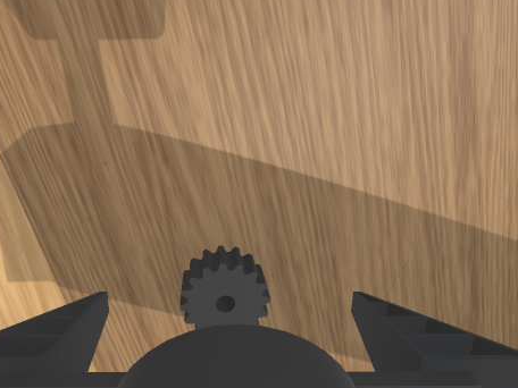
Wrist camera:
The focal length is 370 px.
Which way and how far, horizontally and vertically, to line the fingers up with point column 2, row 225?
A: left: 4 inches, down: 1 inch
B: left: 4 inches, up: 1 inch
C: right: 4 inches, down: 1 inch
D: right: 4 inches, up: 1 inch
B

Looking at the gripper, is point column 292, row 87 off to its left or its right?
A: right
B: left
A

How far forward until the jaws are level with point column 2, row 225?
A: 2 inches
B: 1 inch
B

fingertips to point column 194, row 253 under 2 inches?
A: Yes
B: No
A

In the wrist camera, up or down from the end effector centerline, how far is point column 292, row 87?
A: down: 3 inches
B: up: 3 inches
B

